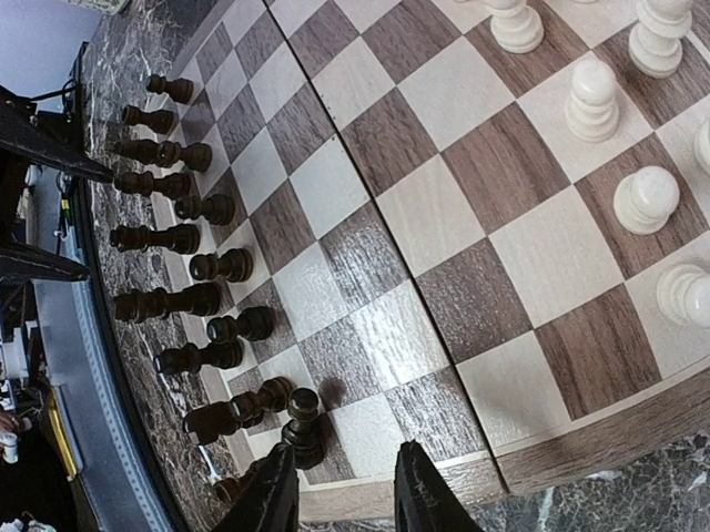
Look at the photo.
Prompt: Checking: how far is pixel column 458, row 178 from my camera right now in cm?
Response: 11

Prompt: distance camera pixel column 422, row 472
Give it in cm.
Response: 7

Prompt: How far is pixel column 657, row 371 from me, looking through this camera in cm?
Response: 8

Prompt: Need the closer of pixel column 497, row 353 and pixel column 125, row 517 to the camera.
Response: pixel column 497, row 353

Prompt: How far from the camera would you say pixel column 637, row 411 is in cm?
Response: 8

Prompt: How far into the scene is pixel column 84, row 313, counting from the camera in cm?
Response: 40

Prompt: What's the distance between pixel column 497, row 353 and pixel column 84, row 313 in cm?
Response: 47

